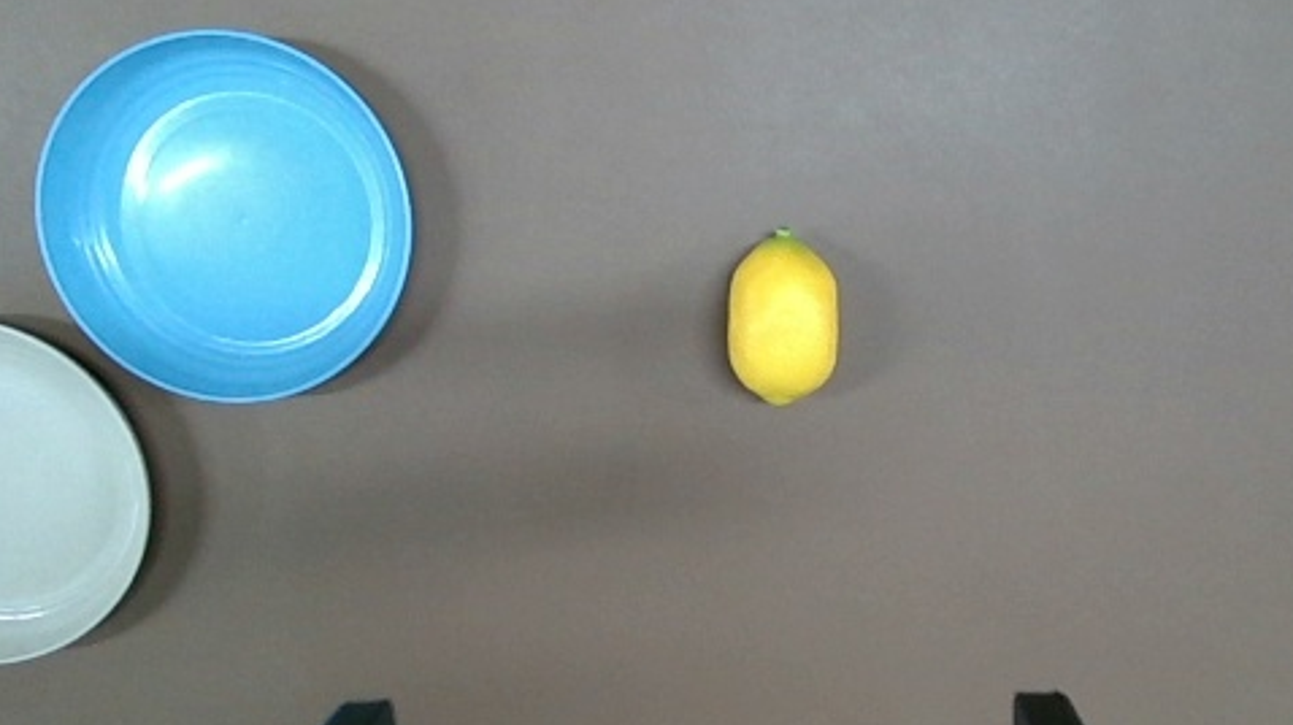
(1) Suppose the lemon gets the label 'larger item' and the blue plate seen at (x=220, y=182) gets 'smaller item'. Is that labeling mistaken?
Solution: Yes.
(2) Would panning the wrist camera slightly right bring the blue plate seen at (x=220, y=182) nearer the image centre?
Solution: No.
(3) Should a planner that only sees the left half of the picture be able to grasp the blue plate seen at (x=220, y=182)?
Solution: Yes.
